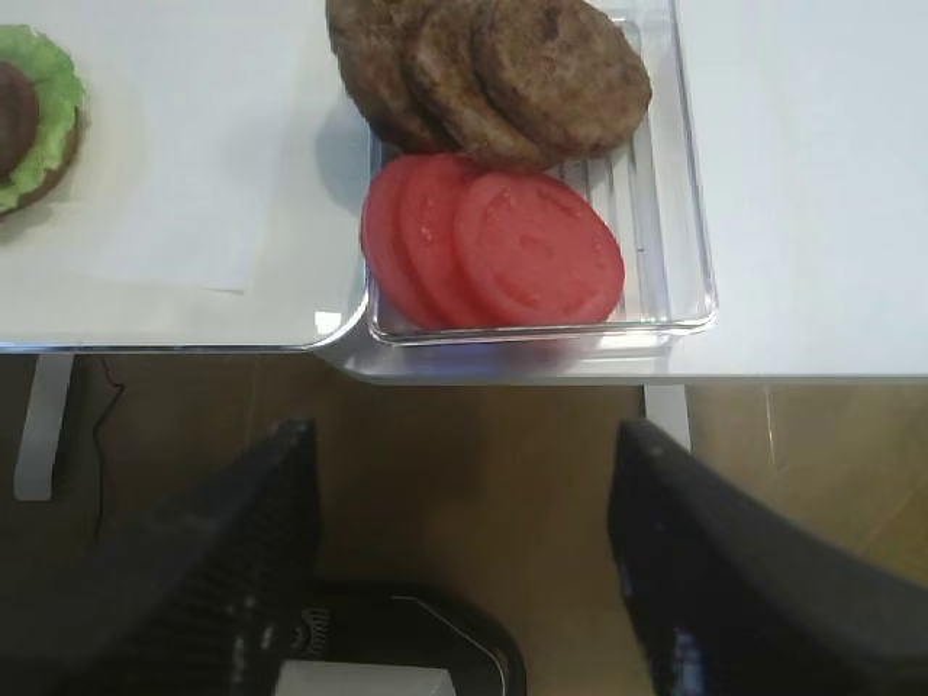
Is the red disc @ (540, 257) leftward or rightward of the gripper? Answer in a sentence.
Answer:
Measured against the claw, the red disc @ (540, 257) lies right.
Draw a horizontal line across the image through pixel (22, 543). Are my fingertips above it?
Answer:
Yes.
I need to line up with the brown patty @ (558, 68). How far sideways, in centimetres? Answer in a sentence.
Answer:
The side offset from the fingertips to the brown patty @ (558, 68) works out to 4.1 centimetres right.
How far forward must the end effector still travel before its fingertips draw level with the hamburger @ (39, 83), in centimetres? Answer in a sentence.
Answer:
In the pointing direction, the distance still to close between the jaws and the hamburger @ (39, 83) is 26.3 centimetres.
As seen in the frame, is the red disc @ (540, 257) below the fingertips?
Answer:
No.
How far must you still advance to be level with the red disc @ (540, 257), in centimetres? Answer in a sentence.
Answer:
The along-axis distance from the fingertips to the red disc @ (540, 257) works out to 18.2 centimetres.
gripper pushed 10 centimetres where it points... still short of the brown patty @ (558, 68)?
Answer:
Yes
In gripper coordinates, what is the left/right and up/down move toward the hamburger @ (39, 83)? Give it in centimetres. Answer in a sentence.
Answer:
To line the gripper up with the hamburger @ (39, 83) in its own frame, it should move 20.6 centimetres left and 5.0 centimetres up.
